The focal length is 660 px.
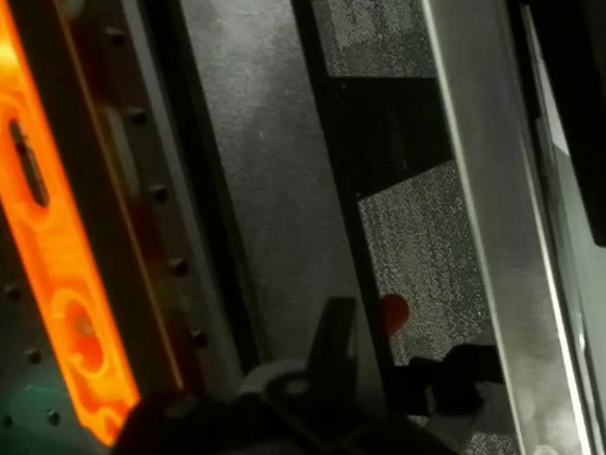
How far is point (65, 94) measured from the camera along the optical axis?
0.20 metres

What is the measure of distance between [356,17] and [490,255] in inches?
33.67

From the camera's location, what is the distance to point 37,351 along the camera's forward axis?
26.5cm

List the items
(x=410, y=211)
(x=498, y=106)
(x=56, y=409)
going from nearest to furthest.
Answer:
1. (x=498, y=106)
2. (x=56, y=409)
3. (x=410, y=211)

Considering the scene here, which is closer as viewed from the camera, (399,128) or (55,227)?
(55,227)

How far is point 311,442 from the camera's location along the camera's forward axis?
0.10 m

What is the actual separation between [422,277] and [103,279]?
822 mm

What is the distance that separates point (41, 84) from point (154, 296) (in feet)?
0.23

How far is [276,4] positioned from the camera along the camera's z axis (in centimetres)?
20.1

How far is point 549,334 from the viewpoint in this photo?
14.8 cm

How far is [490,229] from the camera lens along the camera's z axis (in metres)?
0.15

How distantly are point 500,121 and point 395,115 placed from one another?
1.142 ft

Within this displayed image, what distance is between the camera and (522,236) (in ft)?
0.48

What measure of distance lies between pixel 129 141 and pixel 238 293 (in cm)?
6.0

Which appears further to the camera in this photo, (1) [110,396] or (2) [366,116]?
(2) [366,116]

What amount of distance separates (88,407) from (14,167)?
0.265 ft

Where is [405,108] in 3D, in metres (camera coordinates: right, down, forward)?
(0.080, -0.093, 0.506)

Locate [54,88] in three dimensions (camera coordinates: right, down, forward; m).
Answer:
(-0.069, -0.039, 0.200)

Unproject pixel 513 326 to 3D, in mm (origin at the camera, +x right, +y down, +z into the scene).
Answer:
(50, 24, 152)

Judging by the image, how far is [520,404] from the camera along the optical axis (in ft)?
0.51

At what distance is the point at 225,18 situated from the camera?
209 millimetres

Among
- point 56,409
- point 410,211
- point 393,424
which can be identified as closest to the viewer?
point 393,424

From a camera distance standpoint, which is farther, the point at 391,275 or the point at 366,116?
the point at 391,275
